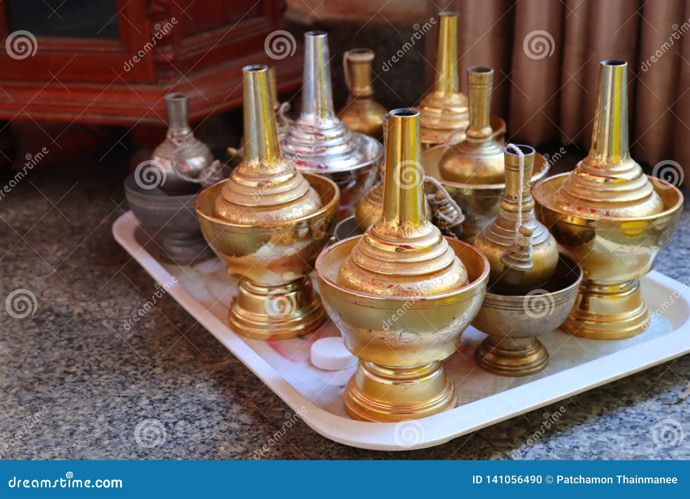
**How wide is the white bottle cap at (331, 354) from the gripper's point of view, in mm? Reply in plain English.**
The real-world width of the white bottle cap at (331, 354) is close to 28 millimetres.

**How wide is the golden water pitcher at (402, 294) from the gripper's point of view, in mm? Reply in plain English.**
The real-world width of the golden water pitcher at (402, 294) is close to 86 millimetres.

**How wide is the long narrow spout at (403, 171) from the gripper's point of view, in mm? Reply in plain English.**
The real-world width of the long narrow spout at (403, 171) is close to 21 millimetres.

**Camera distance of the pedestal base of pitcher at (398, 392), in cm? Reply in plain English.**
The estimated depth of the pedestal base of pitcher at (398, 392) from the camera is 76.8 centimetres.

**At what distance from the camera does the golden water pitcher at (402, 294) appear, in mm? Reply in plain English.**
The range from the camera to the golden water pitcher at (402, 294) is 728 millimetres.

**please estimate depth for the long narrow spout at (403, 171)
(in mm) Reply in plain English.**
Relative to the camera, the long narrow spout at (403, 171) sits at a depth of 733 millimetres.

